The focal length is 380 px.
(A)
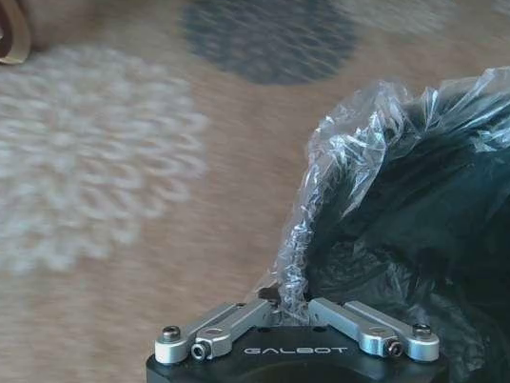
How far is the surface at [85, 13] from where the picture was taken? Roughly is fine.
77cm
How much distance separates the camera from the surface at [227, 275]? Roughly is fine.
49cm
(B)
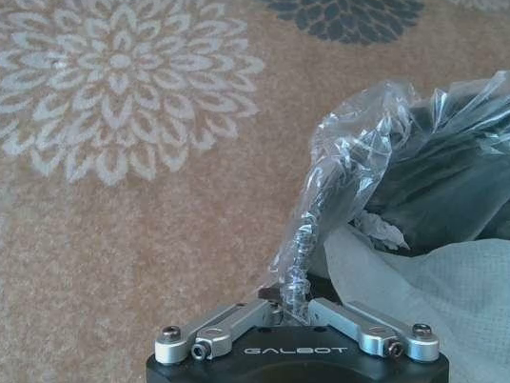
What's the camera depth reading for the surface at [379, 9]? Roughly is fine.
76cm
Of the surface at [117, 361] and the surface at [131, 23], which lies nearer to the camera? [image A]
The surface at [117, 361]
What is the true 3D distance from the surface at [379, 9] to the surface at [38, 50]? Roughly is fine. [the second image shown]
62cm
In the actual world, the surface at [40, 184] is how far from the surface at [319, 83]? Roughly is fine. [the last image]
45cm
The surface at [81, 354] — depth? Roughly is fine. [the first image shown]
43cm
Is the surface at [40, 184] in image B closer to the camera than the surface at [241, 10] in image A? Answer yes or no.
Yes
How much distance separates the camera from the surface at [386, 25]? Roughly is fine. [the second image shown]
74cm
